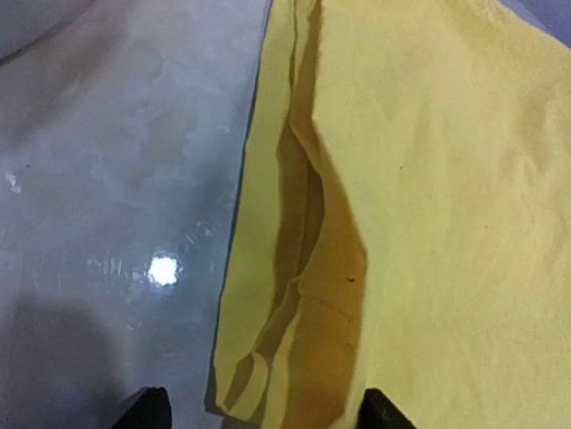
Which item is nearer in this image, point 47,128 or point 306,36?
point 47,128

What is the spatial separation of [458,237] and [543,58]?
0.187 meters

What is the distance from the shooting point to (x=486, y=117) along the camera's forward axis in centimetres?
19.5

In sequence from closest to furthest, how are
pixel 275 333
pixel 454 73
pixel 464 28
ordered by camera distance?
pixel 275 333
pixel 454 73
pixel 464 28

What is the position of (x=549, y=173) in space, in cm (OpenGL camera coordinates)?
(17.3, 2.7, -20.0)

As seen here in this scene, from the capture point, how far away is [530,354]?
0.453 ft

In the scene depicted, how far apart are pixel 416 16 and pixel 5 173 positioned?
224 millimetres

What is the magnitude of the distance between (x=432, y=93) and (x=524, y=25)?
0.456 feet

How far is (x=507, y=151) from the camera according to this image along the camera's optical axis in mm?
192

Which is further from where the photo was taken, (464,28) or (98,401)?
(464,28)

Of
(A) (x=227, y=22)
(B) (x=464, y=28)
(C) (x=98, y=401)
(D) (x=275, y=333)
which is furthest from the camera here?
(B) (x=464, y=28)

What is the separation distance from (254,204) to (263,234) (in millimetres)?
10

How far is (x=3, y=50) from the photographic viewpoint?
0.088 meters

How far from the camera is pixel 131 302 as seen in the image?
3.88 inches

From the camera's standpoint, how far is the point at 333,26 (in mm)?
146

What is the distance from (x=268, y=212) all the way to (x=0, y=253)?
0.284 ft

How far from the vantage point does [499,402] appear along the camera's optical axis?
11.5 centimetres

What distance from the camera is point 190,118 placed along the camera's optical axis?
123 millimetres

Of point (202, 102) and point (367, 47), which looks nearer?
point (202, 102)

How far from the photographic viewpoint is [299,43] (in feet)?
0.491

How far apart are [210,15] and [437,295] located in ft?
0.485

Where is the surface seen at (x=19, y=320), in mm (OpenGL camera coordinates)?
(-74, -30, -82)

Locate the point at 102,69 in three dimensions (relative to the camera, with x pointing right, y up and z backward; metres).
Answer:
(-0.064, 0.052, -0.113)
